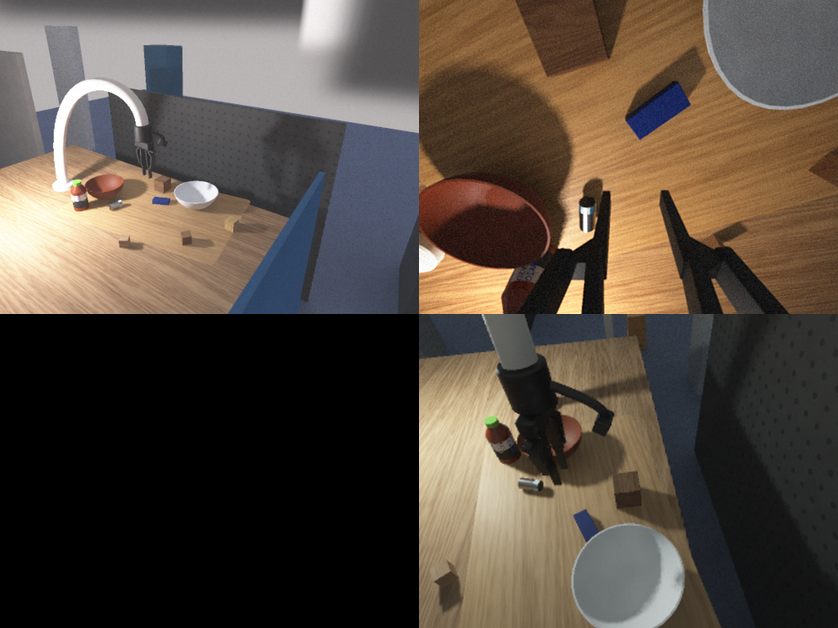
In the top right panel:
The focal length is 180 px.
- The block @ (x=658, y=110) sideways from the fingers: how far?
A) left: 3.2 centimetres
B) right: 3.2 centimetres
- B)
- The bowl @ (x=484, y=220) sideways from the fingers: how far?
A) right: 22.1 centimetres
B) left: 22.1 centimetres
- B)
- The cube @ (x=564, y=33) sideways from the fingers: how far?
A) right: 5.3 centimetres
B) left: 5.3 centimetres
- B)
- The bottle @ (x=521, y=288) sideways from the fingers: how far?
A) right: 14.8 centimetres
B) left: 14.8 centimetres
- B)
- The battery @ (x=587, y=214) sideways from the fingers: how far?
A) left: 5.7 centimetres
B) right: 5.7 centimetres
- A)
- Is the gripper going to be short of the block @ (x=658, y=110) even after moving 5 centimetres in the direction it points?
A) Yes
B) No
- A)
